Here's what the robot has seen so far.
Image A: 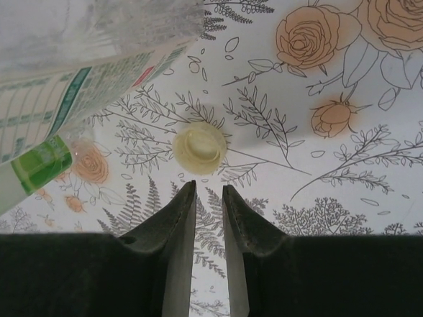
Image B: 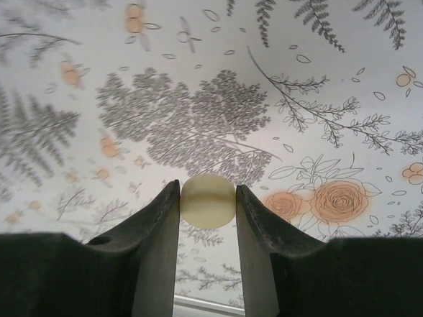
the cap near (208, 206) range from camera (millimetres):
141
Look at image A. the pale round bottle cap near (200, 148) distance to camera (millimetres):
172
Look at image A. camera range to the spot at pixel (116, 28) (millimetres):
152
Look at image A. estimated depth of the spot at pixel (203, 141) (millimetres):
169
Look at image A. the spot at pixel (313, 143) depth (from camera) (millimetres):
145
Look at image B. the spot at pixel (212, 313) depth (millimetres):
305
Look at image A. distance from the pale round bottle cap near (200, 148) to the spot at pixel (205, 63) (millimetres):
51
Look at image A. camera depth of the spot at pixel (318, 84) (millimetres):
130
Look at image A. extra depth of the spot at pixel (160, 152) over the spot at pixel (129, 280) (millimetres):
145
